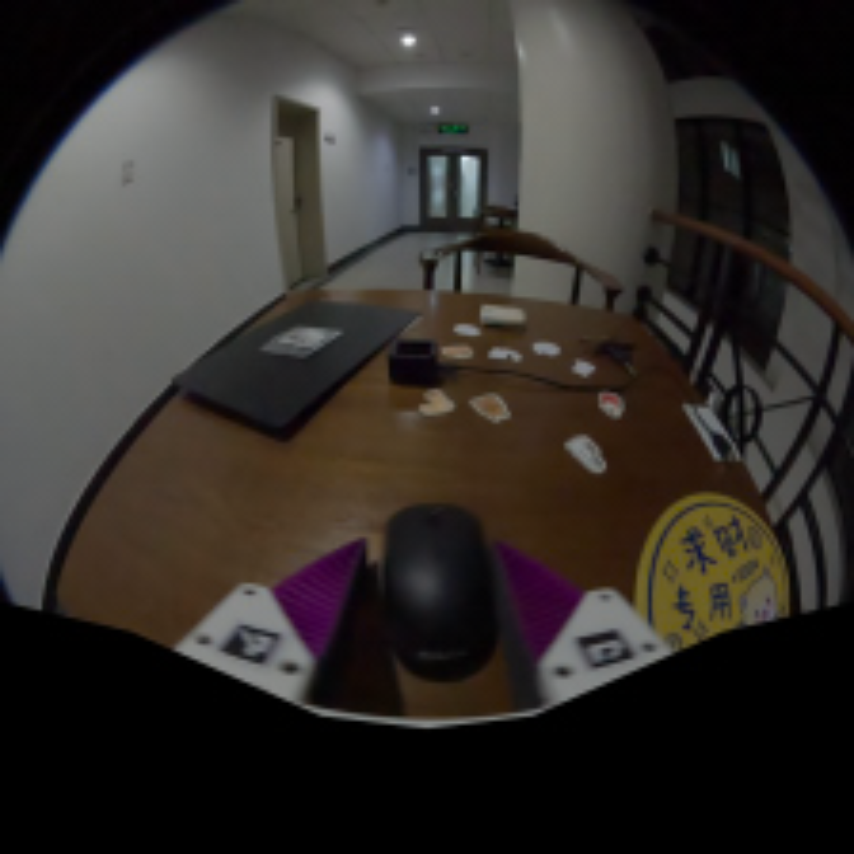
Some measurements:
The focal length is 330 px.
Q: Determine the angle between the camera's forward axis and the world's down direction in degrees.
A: 50
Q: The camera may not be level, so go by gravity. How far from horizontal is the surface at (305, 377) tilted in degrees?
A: 1
